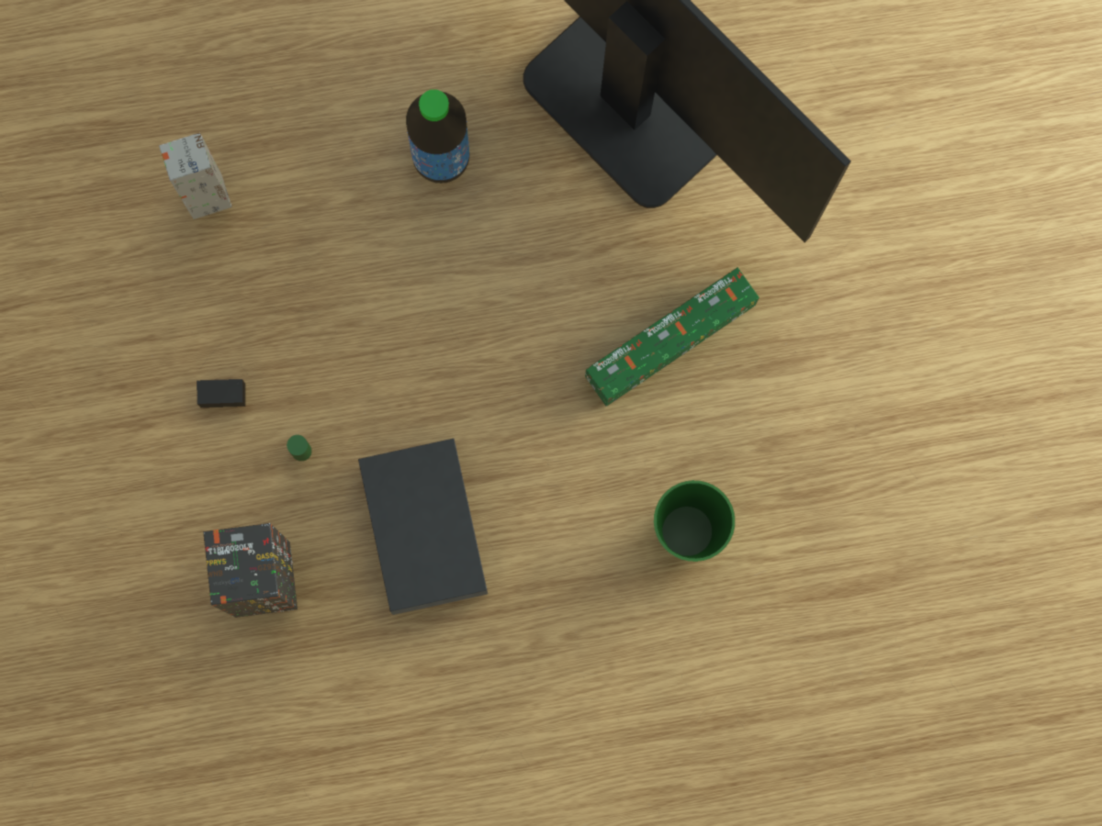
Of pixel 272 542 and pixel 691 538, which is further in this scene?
pixel 691 538

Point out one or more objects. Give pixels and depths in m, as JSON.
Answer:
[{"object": "box", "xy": [671, 337], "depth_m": 2.465}]

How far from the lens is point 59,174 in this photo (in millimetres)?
2533

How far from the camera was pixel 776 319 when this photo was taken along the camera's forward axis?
2.52 meters

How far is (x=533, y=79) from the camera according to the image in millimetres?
2545

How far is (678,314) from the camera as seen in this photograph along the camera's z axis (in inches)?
97.21

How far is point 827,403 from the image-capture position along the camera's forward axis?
250.3 cm

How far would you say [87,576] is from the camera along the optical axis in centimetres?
246.6

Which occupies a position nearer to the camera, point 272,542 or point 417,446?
point 272,542

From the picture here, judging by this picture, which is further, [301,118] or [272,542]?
[301,118]

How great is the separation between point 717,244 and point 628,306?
0.12 m

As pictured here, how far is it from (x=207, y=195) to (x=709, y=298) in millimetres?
551

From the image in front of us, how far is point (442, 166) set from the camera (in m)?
2.47

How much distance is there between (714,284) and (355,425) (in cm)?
41.9

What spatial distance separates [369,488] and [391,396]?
0.12 metres

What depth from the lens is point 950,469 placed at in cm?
249.4

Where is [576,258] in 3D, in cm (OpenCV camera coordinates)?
(2.8, -17.1, 252.5)

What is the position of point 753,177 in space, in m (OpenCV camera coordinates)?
(0.213, -0.247, 2.402)
